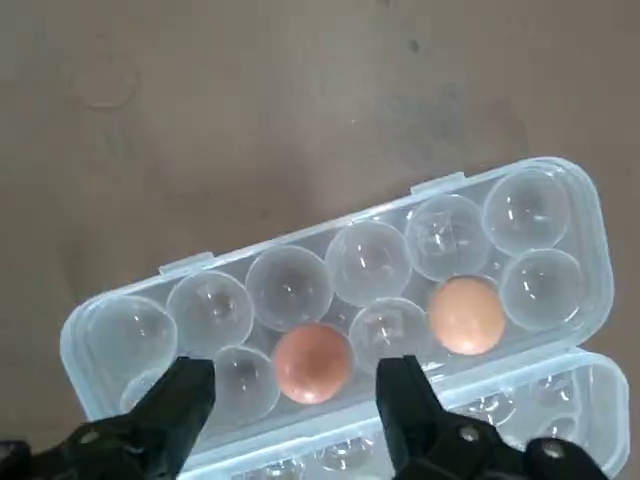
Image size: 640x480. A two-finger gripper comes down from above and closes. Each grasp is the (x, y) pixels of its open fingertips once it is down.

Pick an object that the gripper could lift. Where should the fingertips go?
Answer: [[272, 329], [353, 387]]

